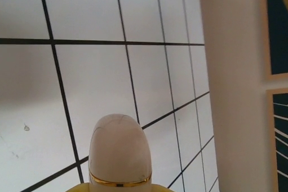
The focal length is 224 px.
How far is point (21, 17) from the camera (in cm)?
15.3
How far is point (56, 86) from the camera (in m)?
0.173
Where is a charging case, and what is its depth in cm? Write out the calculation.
Position in the image: (119, 174)
Endpoints: (89, 179), (151, 179)
Apparent size = 151 − 89 = 62 px
True size ≈ 2.0 cm
Distance = focal length × true size ÷ apparent size = 224 × 2.0 ÷ 62 = 7.2 cm
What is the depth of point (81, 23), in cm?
19.6
